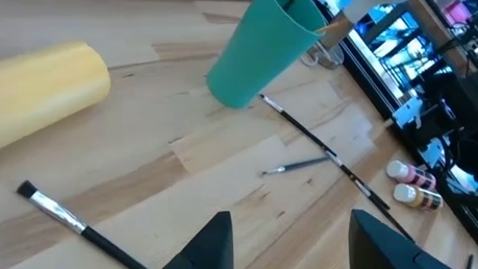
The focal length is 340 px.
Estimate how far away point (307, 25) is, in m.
0.357
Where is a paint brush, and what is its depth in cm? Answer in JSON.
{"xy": [47, 204], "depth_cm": 23.2}
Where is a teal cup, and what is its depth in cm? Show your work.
Position in the image: (273, 37)
Edge pixels: (238, 24), (283, 69)
Size in the image = sqrt((283 - 238)^2 + (69 - 24)^2) = 64 px
Actual size ≈ 6.4 cm
Depth = focal length * actual size / size in the image = 340 * 6.4 / 64 = 34.0 cm
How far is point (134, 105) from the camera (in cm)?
31.9
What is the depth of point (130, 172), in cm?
28.3
